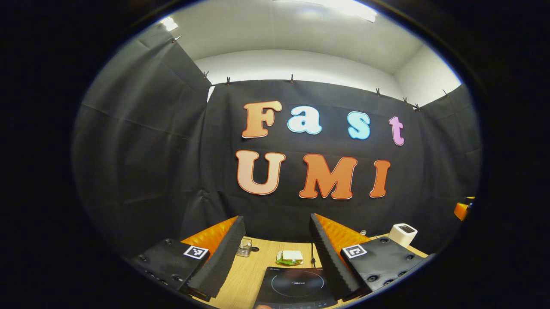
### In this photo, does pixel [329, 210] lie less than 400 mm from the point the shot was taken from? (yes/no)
no

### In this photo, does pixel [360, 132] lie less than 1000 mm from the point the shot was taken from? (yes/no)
yes

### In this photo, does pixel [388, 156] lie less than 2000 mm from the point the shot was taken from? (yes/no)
yes

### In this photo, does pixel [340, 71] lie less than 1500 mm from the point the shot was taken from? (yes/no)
yes

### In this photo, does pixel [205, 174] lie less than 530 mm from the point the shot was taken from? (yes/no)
no

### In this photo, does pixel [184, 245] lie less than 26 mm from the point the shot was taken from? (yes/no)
no

